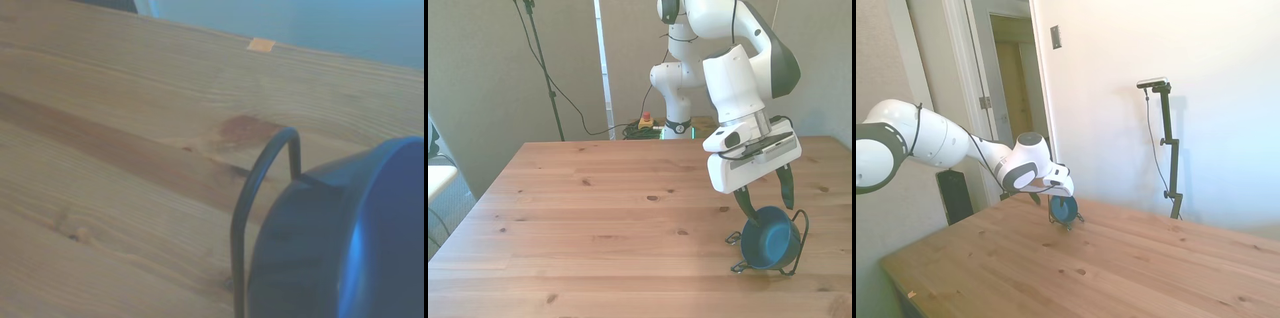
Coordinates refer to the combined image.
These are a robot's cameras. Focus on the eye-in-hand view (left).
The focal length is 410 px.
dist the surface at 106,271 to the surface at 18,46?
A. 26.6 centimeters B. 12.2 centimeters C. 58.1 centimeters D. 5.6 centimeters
A
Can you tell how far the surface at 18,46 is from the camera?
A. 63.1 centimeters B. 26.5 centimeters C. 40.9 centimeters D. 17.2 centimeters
C
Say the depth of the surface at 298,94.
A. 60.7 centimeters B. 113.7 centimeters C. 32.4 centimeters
C
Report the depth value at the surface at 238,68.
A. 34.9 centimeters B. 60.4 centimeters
A
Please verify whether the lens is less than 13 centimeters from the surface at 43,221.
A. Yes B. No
B
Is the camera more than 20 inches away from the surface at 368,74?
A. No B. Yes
A
